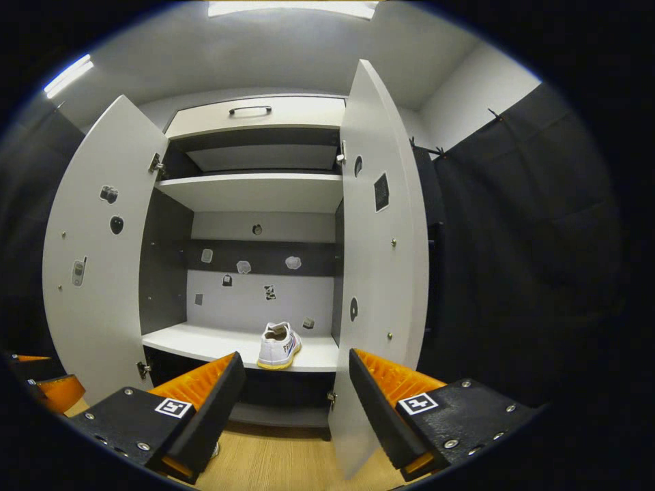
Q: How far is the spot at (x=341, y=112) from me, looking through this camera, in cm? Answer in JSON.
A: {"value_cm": 49.4}
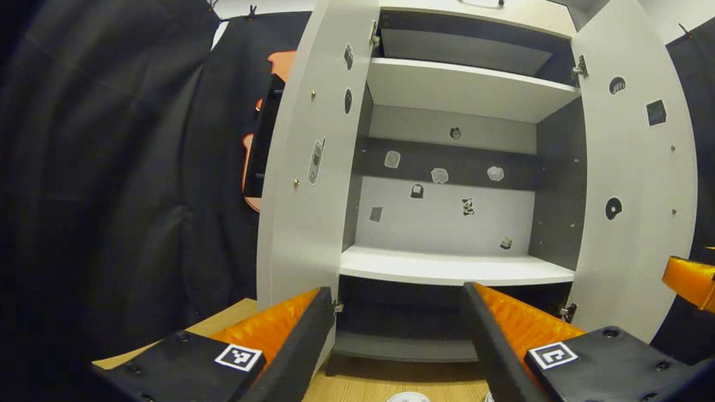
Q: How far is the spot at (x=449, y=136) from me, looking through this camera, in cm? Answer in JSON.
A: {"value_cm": 69.5}
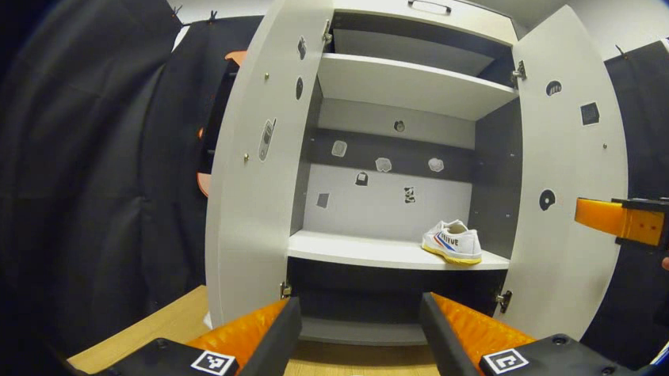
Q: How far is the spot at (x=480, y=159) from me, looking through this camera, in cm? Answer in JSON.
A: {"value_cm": 65.5}
